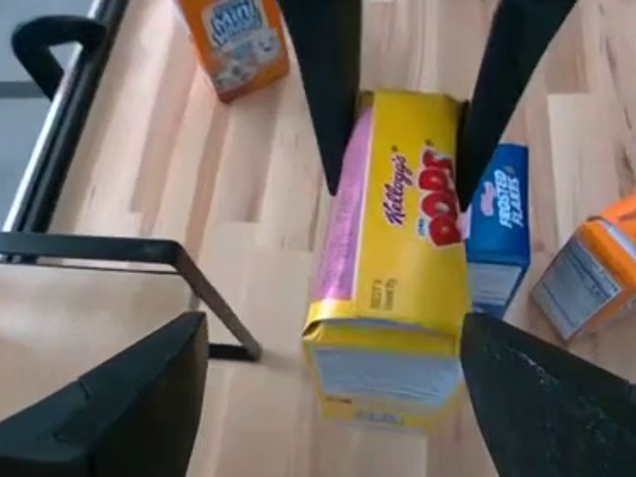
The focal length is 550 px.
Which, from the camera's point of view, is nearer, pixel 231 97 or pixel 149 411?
pixel 149 411

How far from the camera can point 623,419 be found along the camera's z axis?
0.066 metres

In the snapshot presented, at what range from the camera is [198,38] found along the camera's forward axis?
1.423ft

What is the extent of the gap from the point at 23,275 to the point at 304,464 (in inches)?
8.20

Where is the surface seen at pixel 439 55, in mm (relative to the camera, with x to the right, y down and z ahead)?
(107, -163, 498)

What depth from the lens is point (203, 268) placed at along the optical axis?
0.430m

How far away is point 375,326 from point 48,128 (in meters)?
0.476

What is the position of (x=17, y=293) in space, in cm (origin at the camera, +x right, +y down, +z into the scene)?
(-15.0, 2.8, 26.7)

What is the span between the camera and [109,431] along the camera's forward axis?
0.061 m

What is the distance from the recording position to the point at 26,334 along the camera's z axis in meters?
0.257

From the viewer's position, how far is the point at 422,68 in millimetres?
493

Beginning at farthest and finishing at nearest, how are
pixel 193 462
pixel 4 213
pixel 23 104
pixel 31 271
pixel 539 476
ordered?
pixel 23 104
pixel 4 213
pixel 193 462
pixel 31 271
pixel 539 476

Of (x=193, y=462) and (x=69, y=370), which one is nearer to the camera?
(x=69, y=370)

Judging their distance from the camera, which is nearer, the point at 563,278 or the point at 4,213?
the point at 563,278

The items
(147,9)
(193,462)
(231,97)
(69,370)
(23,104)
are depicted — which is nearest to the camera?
(69,370)

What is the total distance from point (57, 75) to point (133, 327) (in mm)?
431

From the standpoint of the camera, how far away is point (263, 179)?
46.1 centimetres

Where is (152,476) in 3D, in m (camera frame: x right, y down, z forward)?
(-0.023, 0.033, 0.075)

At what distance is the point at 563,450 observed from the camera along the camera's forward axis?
0.244ft

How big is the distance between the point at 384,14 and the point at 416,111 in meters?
0.430

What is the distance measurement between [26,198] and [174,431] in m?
0.450

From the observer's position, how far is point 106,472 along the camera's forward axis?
0.199ft

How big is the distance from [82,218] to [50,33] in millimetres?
202
